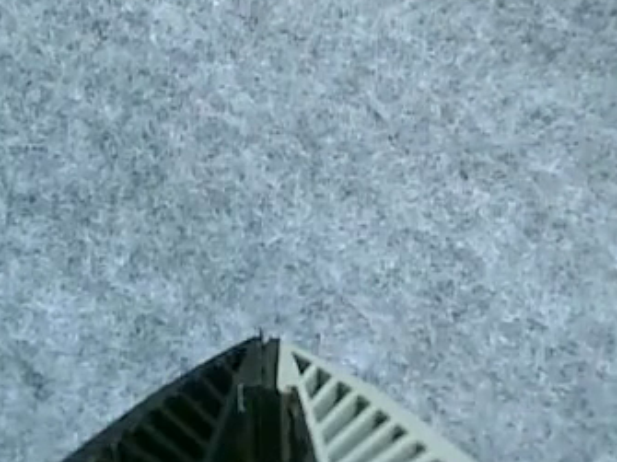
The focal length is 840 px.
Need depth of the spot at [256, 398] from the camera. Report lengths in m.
approximately 0.116 meters

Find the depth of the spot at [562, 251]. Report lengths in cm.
approximately 14.0 centimeters

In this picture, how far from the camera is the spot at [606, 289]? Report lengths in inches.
approximately 5.5 inches

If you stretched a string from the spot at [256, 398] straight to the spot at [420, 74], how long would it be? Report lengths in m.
approximately 0.061 meters

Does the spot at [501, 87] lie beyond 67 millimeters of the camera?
yes

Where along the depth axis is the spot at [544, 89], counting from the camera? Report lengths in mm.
approximately 143 millimeters

